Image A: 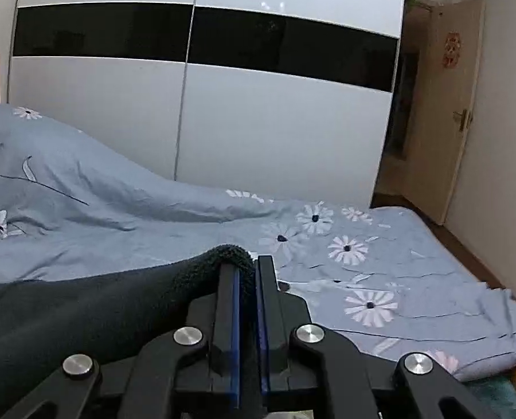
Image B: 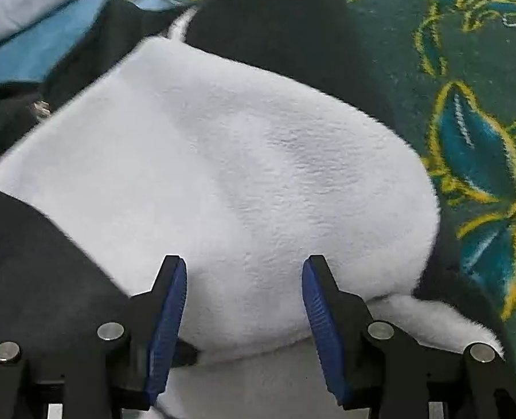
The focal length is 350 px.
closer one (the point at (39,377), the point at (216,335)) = The point at (39,377).
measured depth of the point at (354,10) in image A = 1.4 meters.
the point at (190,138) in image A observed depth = 1.6 meters.
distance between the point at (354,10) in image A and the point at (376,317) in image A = 1.3 meters.
